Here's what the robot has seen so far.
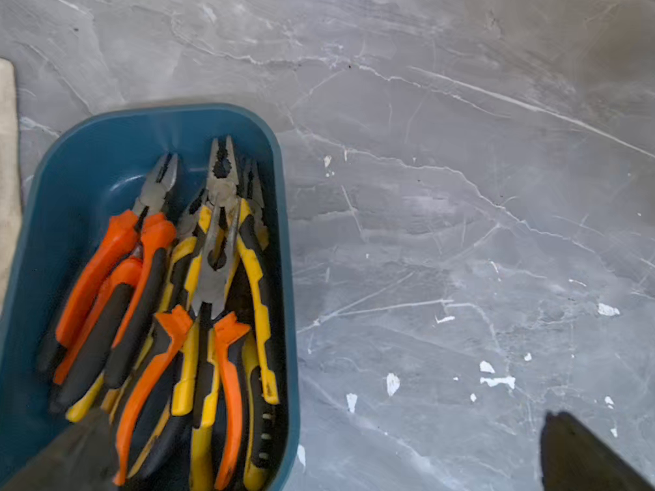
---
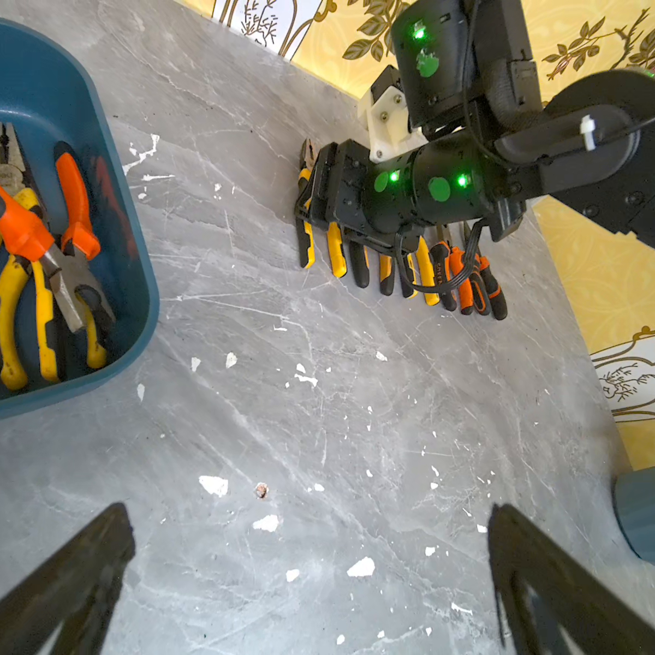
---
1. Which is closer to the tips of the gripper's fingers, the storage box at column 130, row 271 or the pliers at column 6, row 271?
The storage box.
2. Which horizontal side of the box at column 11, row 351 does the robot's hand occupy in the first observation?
Right.
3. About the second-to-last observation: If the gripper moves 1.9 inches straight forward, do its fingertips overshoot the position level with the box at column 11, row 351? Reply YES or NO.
NO.
